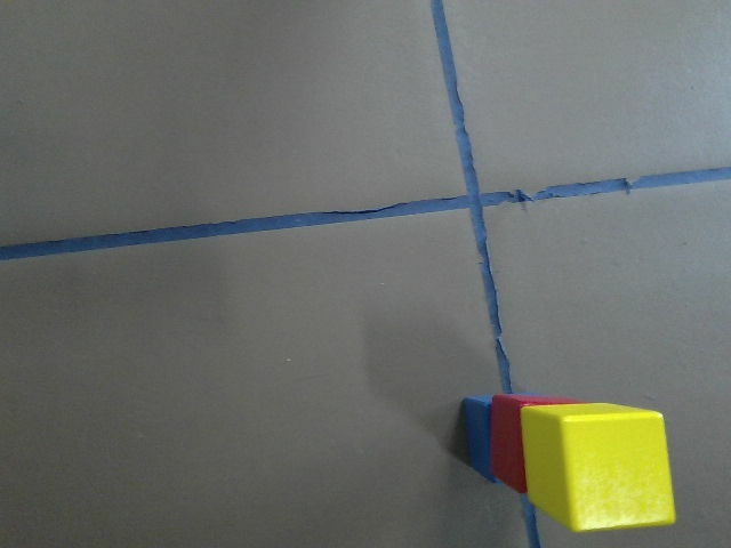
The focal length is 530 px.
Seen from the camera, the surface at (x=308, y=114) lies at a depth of 404 millimeters.
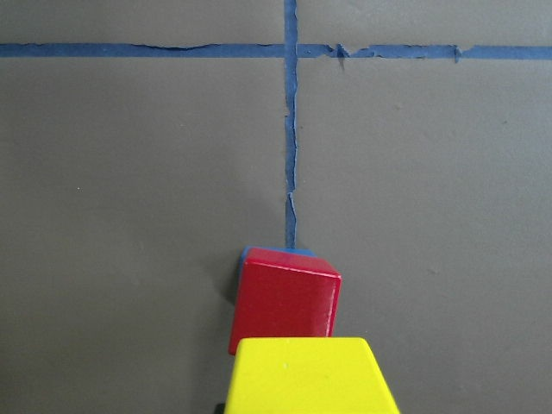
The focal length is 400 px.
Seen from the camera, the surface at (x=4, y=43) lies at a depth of 287 millimeters.
